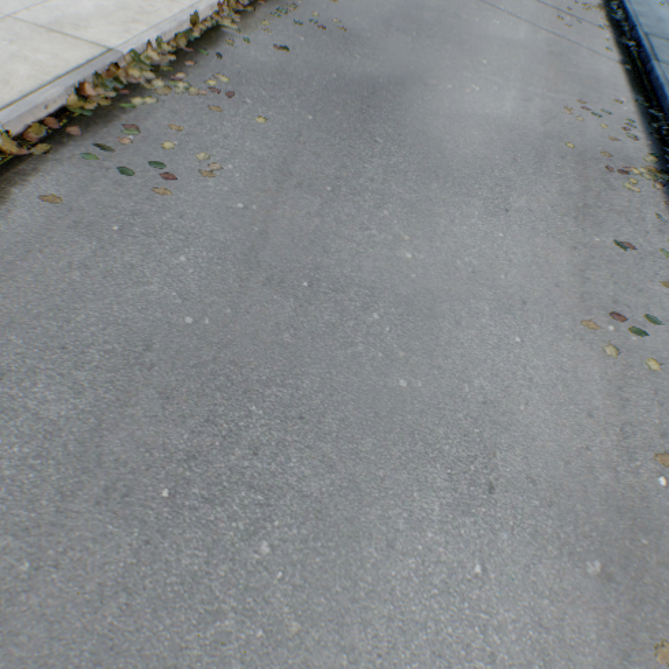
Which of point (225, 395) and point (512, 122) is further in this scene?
point (512, 122)

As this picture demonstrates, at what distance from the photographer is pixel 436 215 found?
15.2ft

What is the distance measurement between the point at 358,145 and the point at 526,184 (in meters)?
2.14

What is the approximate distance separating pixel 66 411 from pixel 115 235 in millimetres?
1641

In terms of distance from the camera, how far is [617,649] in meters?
2.46

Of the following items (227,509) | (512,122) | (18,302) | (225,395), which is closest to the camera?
(227,509)

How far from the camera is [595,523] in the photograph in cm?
287

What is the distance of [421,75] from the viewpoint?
671cm

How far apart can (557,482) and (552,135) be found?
5.32 meters

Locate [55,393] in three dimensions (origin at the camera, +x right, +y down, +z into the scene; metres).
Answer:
(-1.79, 0.38, 2.94)

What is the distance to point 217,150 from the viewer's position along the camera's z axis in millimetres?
4758

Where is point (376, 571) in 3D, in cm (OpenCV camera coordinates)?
(25, 137, 255)

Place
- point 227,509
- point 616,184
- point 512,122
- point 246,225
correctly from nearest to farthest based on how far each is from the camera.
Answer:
point 227,509 < point 246,225 < point 616,184 < point 512,122

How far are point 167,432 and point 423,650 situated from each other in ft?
6.40

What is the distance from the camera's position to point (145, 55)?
5.63m

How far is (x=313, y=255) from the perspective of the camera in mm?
4009

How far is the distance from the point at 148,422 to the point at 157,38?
5.41m

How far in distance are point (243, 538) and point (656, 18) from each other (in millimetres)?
15046

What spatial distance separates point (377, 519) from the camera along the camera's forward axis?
2723mm

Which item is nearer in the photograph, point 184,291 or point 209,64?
point 184,291

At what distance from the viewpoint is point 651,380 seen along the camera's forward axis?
367 centimetres

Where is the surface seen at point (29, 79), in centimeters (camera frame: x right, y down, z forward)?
(-316, -266, 468)

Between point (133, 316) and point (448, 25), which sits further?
point (448, 25)
